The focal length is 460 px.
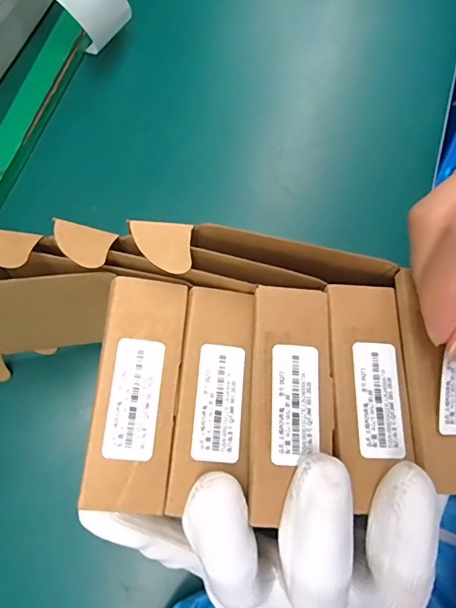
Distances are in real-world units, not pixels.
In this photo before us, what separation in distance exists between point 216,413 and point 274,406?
0.021 meters

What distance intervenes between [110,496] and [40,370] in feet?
0.560

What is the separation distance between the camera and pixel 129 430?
0.156 m

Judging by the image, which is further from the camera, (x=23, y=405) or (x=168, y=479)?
(x=23, y=405)

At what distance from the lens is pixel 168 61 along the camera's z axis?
611mm

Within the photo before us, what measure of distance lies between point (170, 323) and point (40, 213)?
0.450 metres

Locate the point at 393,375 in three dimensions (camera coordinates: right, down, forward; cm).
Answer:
(6.0, 2.5, 17.1)

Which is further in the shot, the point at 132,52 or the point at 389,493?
the point at 132,52

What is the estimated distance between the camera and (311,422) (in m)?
0.160

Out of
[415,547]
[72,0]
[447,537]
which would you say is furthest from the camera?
[447,537]

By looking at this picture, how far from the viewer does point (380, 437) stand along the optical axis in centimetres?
16.4

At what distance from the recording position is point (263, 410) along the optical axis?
0.160 metres

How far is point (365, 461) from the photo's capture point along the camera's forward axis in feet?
0.530

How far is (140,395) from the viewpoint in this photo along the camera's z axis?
6.30 inches

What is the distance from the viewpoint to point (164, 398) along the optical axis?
0.162 meters

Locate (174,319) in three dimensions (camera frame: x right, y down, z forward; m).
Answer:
(-0.020, 0.006, 0.169)

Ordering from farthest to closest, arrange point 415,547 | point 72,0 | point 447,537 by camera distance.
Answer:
point 447,537
point 72,0
point 415,547

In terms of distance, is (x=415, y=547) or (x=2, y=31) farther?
(x=2, y=31)

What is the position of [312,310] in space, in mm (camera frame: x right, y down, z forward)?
(31, 2, 171)

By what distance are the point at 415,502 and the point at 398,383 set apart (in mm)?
39

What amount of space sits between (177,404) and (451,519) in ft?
1.004

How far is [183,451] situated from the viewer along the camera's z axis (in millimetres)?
160

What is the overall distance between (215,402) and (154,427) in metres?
0.023
